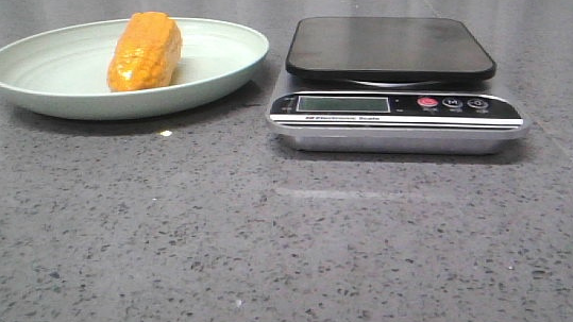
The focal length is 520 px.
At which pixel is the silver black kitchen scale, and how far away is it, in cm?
(386, 85), 33.1 cm
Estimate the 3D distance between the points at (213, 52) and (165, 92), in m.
0.157
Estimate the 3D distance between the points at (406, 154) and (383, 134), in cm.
2.3
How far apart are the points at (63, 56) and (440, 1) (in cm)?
56.9
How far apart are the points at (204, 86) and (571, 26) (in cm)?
70.4
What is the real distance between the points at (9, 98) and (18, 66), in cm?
9.3
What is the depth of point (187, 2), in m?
0.797
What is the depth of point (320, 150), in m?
0.293
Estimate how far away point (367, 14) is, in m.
0.854
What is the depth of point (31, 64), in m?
0.409
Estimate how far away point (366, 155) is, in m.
0.292
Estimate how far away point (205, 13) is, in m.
0.856
